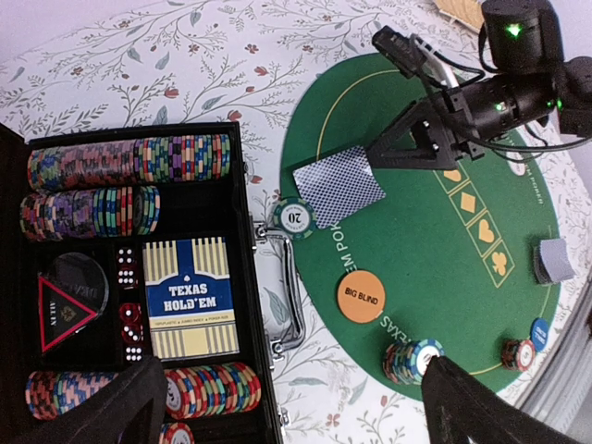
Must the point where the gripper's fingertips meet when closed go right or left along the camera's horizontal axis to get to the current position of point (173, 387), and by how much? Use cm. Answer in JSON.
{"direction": "left", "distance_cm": 8.6}

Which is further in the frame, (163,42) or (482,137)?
(163,42)

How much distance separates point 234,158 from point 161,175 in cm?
6.2

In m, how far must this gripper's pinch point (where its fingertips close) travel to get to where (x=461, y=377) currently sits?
0.05

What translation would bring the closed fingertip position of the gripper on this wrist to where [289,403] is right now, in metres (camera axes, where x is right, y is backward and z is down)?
(-0.004, -0.146, 0.108)

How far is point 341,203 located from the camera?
0.996 feet

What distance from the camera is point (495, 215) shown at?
1.202ft

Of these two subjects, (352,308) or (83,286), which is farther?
(352,308)

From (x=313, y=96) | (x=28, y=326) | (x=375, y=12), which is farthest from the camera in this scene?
(x=375, y=12)

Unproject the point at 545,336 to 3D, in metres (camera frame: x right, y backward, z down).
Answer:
(0.361, -0.331, 0.169)

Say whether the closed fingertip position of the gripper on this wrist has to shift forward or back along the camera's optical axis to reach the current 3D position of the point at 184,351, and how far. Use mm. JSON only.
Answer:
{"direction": "forward", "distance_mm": 116}

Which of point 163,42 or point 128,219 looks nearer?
point 128,219

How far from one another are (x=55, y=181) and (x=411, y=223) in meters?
0.34

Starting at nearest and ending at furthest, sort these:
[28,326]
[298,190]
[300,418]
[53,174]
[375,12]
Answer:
[28,326], [53,174], [300,418], [298,190], [375,12]

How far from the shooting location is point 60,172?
0.20 metres

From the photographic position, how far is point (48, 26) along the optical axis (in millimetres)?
277

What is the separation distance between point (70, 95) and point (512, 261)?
1.899ft

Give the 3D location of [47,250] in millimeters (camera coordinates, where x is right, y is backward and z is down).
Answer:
(-205, -207, 27)

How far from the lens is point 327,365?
0.26 metres

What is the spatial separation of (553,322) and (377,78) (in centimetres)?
45.0

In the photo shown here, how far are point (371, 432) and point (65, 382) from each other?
26.6cm

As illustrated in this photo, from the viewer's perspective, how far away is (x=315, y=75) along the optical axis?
0.35 meters

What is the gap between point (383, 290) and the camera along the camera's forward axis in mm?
287

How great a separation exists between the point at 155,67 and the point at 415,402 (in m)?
0.45

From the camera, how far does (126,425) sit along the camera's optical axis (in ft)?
0.22

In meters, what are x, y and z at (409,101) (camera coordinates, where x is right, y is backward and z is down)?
(0.154, -0.383, -0.156)

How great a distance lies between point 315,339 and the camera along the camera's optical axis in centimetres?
26.3
